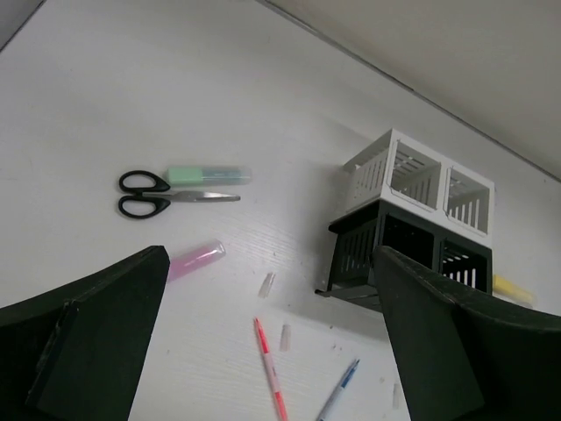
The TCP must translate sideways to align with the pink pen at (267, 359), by 13mm to the left.
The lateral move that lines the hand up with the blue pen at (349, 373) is 98mm to the right.
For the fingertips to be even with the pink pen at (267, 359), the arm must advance 51mm.
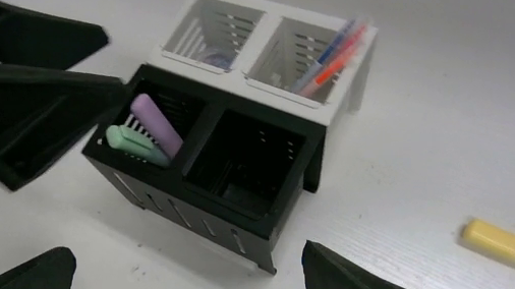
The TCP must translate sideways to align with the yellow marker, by 276mm to the right.
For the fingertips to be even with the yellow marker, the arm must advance 124mm.
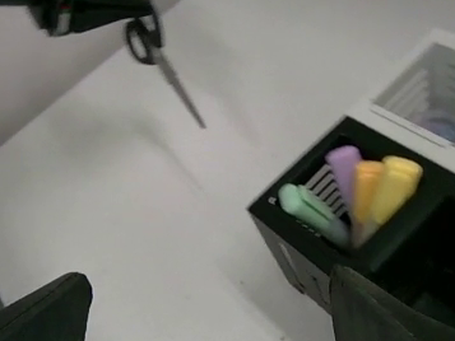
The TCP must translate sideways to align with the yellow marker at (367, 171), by 103mm to the right.
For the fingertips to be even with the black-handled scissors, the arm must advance 379mm.
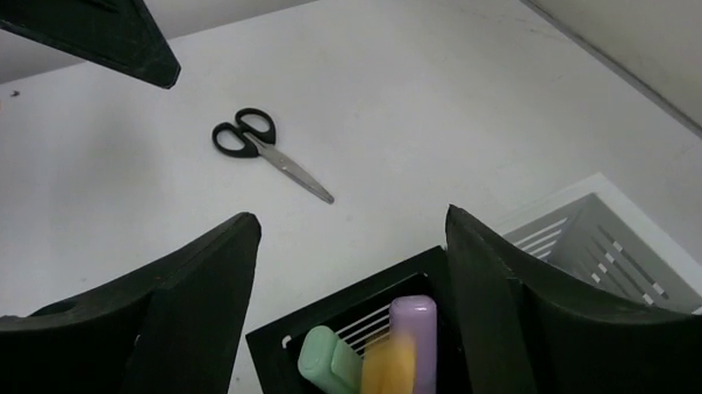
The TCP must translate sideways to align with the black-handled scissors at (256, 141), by 108mm to the left.
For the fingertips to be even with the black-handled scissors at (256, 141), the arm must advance 237mm.
